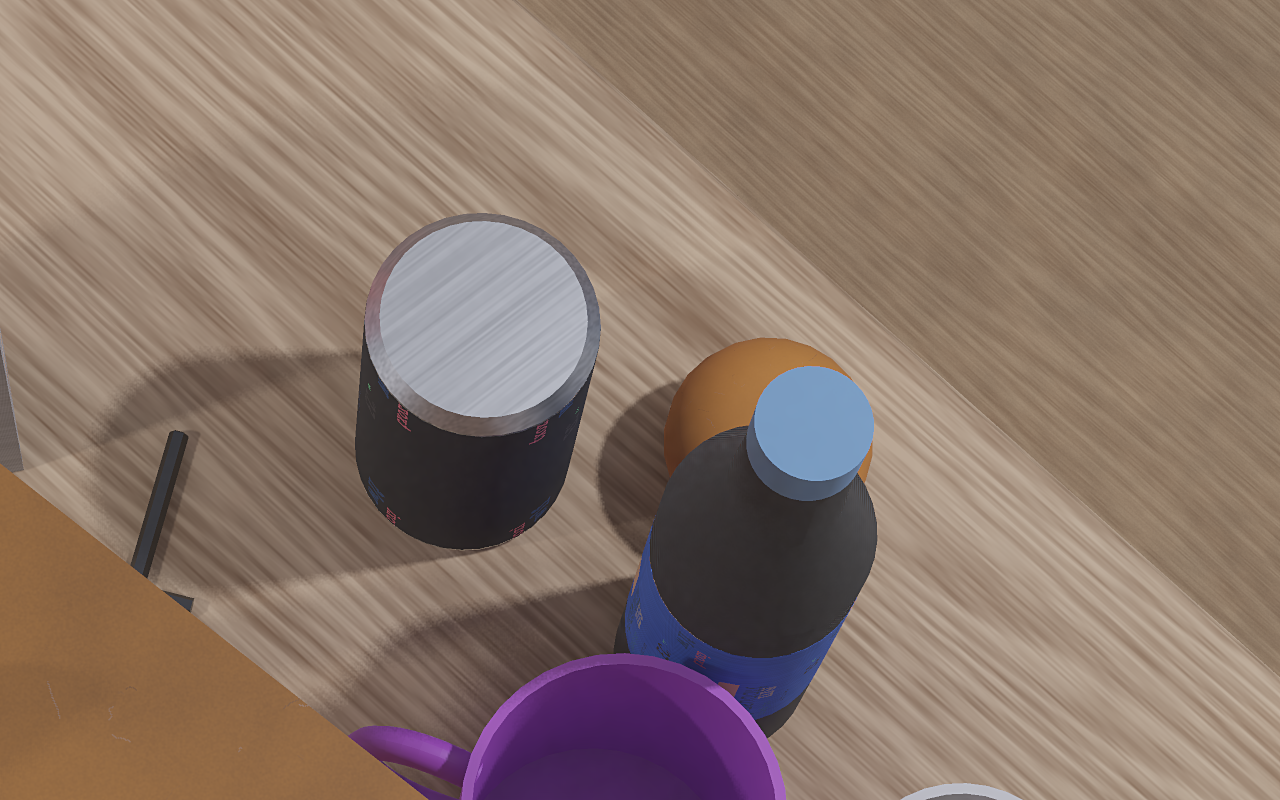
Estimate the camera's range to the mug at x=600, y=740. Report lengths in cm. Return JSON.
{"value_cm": 115.3}
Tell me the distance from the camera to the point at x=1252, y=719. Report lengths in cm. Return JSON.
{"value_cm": 118.9}
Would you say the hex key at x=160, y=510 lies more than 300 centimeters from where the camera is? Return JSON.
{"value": false}
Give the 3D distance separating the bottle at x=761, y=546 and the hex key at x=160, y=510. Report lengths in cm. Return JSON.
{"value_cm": 24.1}
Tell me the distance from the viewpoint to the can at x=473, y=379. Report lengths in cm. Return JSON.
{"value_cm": 107.2}
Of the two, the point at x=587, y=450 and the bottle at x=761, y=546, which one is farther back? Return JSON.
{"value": "point at x=587, y=450"}
